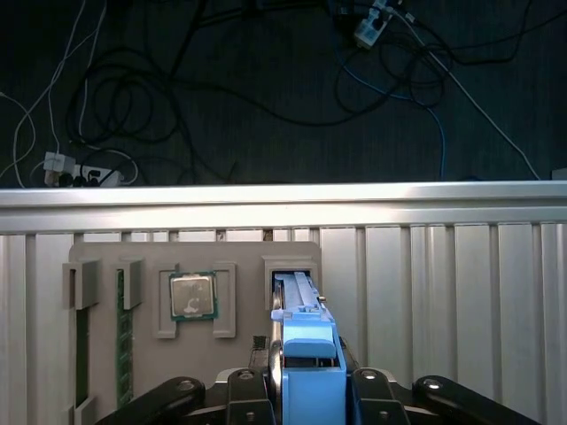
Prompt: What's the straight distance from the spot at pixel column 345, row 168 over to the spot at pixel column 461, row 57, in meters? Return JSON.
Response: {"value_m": 0.53}

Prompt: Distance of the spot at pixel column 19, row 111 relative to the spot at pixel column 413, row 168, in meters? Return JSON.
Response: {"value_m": 1.26}

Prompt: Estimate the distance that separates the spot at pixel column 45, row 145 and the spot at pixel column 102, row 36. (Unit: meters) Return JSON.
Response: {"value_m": 0.39}

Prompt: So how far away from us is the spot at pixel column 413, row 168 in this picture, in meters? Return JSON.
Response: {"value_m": 1.13}

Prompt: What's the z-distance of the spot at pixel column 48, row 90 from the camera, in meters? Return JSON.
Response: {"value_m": 1.09}

